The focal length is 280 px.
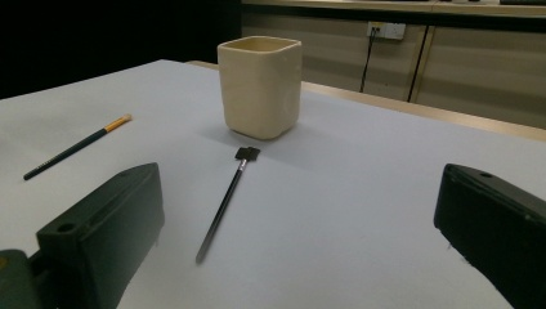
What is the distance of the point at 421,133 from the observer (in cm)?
36.6

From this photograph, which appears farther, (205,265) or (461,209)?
(205,265)

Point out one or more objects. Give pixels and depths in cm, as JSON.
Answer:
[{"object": "cream square cup", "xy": [260, 86], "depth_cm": 30.9}]

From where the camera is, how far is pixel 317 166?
0.307 meters

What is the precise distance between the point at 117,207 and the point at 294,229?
18.2 centimetres

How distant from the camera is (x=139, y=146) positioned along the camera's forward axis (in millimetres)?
350

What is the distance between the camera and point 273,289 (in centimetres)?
18.7

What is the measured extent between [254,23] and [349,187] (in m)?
1.646

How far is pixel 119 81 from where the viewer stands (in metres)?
0.569

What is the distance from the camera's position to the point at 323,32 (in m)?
1.502

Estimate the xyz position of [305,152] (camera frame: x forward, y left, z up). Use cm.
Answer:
(33.3, -4.0, 0.1)

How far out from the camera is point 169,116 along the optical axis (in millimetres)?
423

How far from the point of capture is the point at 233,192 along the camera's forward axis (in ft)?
0.895

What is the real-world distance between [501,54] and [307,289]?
145.6cm

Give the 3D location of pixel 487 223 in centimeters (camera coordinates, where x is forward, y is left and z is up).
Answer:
(6.6, -5.1, -1.7)

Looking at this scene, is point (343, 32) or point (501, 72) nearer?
point (501, 72)

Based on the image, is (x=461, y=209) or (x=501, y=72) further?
(x=501, y=72)

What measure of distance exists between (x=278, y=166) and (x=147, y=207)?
23.3 centimetres
